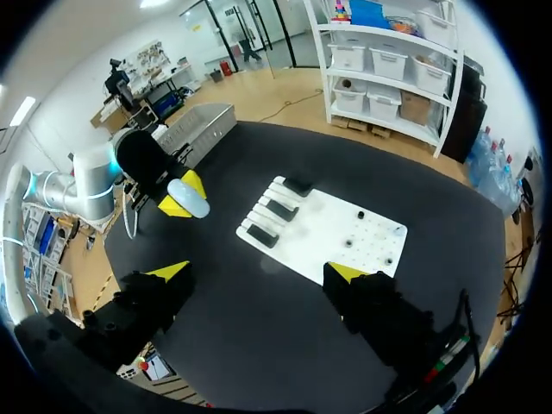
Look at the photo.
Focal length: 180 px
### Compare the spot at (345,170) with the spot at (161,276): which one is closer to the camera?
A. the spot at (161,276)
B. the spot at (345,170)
A

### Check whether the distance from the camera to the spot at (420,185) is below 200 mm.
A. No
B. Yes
A

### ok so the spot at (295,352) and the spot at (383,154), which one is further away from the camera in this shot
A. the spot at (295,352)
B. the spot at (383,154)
B

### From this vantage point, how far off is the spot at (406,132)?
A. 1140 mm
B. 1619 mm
A

